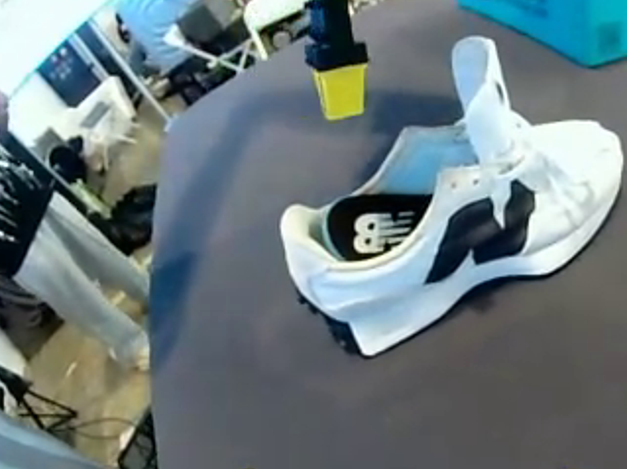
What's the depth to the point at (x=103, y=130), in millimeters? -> It's about 3828 millimeters away.
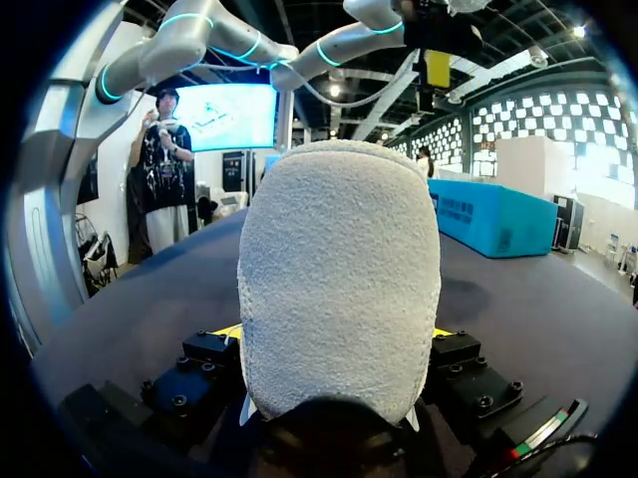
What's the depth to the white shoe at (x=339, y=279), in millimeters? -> It's about 58 millimeters away.
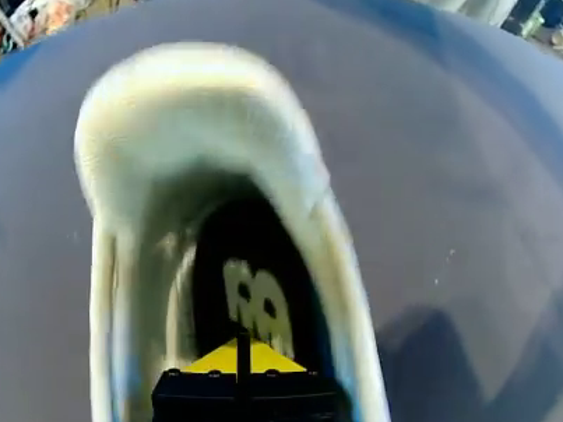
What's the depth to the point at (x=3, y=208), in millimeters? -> It's about 148 millimeters away.
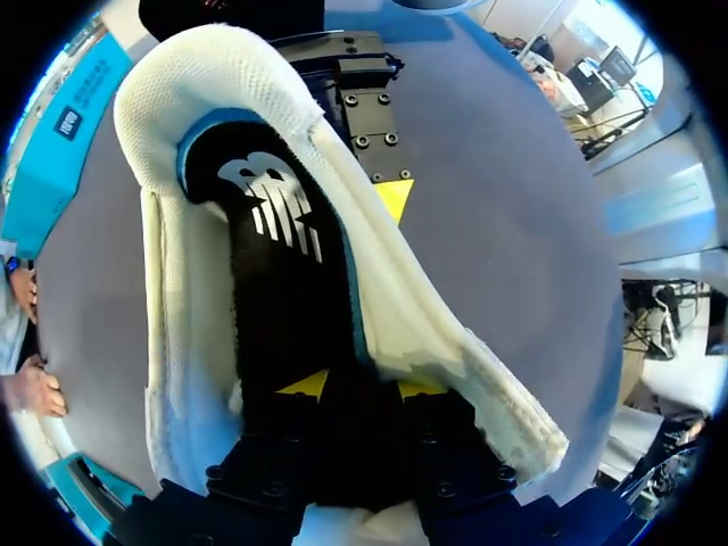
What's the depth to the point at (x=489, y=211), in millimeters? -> It's about 146 millimeters away.
